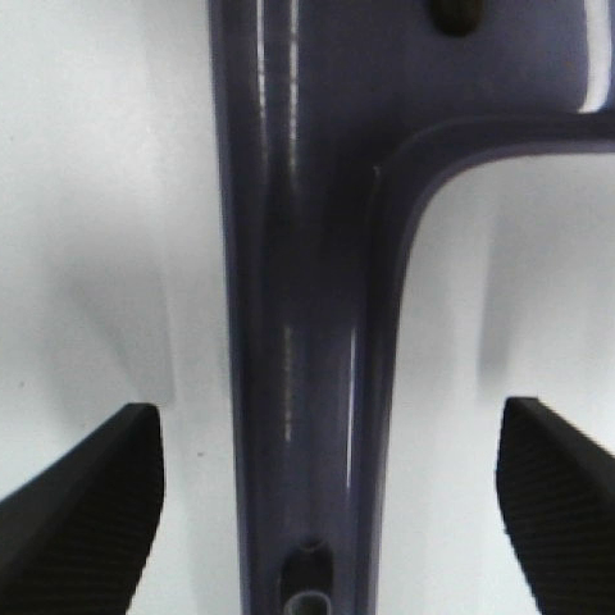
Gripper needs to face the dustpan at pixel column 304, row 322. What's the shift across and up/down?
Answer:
Left by 0.5 cm, then up by 1.7 cm.
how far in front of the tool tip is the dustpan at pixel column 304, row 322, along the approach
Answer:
1.9 cm.
